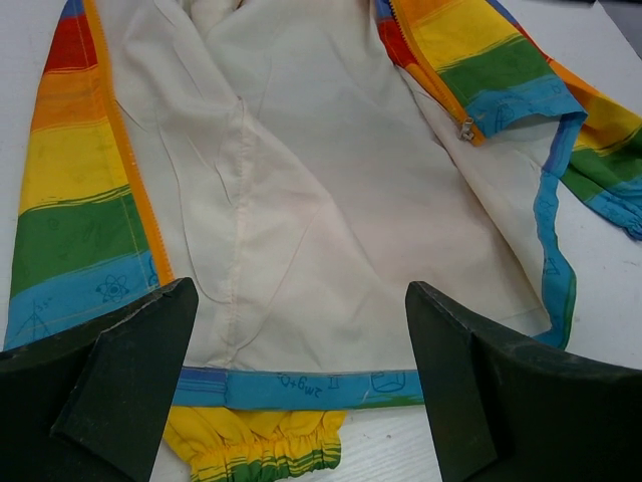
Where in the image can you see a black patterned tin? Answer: not visible
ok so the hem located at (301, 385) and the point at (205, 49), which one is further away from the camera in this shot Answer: the point at (205, 49)
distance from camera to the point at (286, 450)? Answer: ~22.8cm
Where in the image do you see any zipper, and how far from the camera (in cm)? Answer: (135, 190), 26.9cm
